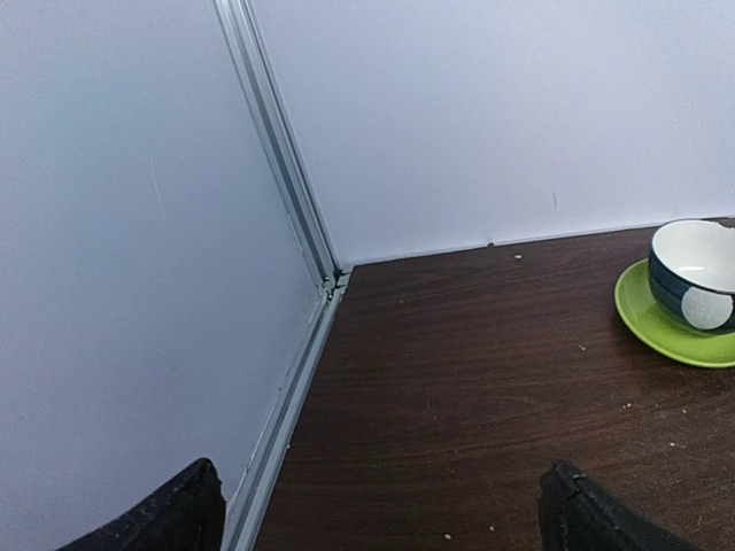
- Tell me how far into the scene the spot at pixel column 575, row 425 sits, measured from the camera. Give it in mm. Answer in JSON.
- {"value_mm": 229}
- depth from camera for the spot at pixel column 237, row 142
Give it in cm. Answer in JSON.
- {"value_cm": 36.9}
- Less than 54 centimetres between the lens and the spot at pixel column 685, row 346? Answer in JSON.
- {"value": true}
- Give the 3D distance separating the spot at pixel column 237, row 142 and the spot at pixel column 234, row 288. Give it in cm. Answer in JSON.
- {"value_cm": 15.6}
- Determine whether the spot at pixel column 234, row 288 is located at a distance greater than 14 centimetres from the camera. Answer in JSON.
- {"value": true}
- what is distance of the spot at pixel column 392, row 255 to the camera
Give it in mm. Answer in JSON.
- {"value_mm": 519}
